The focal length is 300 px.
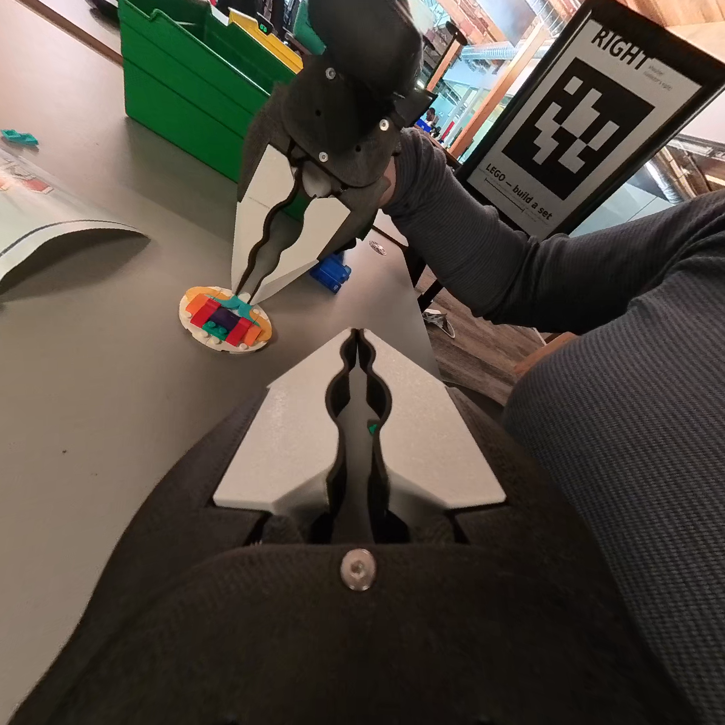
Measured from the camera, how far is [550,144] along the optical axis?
0.530 metres

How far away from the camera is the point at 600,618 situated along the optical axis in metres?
0.048

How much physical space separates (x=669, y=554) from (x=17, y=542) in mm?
280

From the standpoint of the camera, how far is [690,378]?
0.180m

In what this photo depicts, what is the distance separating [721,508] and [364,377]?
220 mm

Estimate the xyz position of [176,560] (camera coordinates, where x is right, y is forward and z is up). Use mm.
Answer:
(-34, 55, -36)

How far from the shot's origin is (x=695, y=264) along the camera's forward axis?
227 millimetres

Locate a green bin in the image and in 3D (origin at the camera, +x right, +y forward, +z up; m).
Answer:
(188, 90), at (-0.171, 0.299, 0.268)

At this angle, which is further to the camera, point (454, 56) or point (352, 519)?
point (454, 56)

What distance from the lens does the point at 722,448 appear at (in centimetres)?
15.2

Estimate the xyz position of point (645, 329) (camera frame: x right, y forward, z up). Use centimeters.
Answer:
(20.3, 21.8, 2.4)

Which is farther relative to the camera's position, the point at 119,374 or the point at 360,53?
the point at 119,374

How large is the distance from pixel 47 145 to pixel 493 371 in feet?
8.248

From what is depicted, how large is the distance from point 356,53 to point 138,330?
17.7cm

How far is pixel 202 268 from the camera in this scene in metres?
0.244

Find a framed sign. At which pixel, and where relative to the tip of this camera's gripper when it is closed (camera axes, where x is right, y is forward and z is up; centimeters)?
(580, 118), offset (36.0, 34.9, 38.8)

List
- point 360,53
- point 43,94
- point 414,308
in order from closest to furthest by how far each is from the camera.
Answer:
point 360,53 → point 43,94 → point 414,308

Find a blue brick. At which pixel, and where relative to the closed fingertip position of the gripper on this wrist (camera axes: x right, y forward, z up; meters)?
[331,270], offset (-0.034, 0.181, 0.085)

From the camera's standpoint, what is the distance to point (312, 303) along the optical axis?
0.302 meters

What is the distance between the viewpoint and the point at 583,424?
0.672ft
